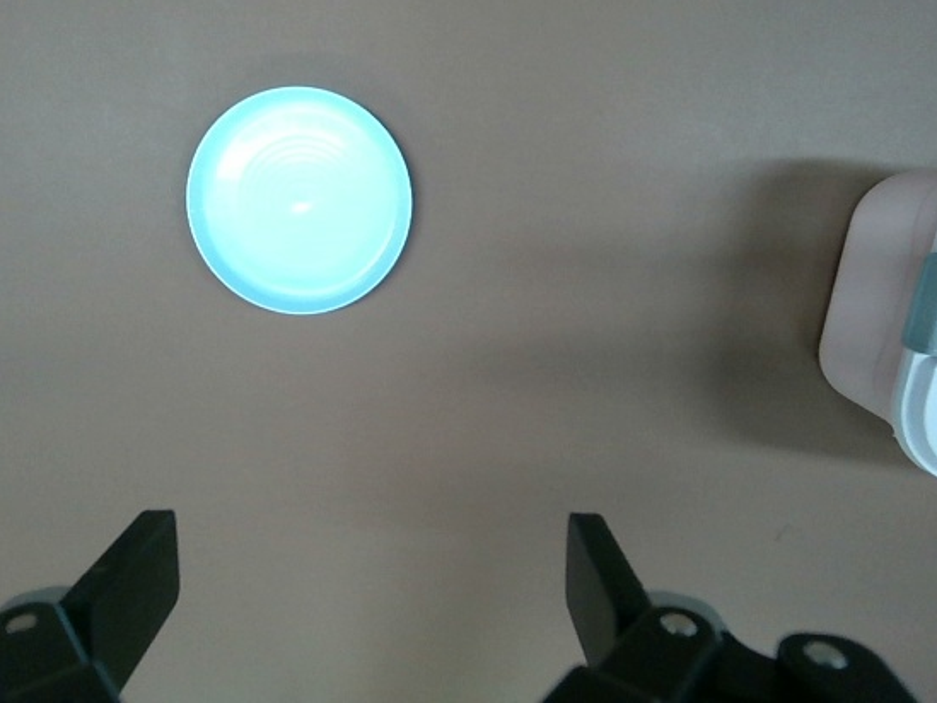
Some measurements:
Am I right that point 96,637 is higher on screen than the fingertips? no
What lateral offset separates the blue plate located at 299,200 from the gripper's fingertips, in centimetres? left: 8.6 centimetres
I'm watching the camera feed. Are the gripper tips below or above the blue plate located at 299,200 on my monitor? below
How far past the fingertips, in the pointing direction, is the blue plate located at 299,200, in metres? 0.403 metres
